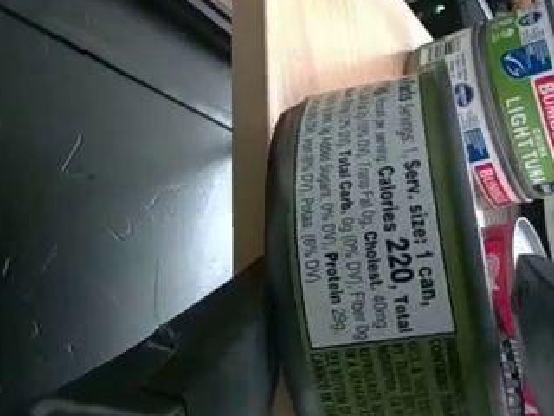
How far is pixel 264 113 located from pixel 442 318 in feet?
0.25

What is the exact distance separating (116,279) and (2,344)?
0.199ft

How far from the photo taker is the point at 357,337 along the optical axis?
0.10 metres

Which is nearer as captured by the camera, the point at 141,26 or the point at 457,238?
the point at 457,238

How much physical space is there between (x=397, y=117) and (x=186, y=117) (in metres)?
0.26

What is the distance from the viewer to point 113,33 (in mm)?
317

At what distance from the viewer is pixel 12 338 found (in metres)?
0.24

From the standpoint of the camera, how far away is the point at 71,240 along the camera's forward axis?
268mm

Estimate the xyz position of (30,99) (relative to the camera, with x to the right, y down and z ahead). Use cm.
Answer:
(-10.8, -4.9, 26.7)

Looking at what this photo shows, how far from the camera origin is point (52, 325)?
0.25 metres

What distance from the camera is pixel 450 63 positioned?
225 mm

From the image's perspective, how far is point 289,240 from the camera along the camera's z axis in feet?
0.34

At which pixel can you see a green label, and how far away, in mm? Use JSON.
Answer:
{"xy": [388, 279], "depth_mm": 94}

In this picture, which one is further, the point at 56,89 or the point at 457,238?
the point at 56,89

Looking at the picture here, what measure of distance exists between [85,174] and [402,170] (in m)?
0.21

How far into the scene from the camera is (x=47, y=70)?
27.7cm

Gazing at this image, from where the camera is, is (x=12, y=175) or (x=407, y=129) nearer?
(x=407, y=129)

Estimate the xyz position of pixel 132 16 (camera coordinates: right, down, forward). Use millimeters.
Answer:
(-81, -109, 332)
